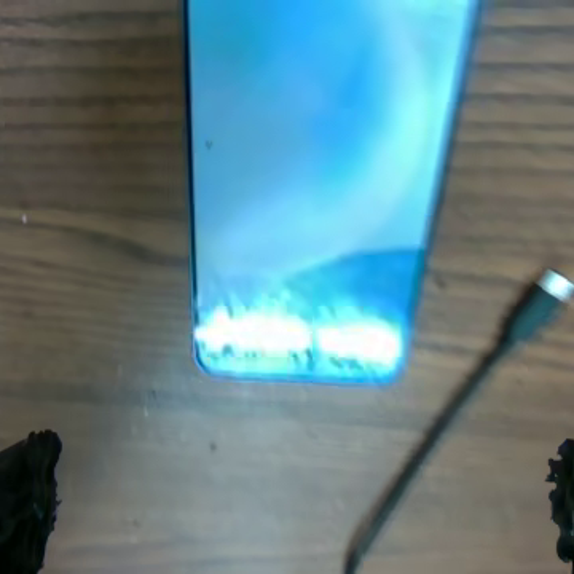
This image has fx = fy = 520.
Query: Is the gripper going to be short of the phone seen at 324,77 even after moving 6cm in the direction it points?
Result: yes
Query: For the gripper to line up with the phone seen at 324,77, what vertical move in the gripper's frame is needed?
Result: 6cm up
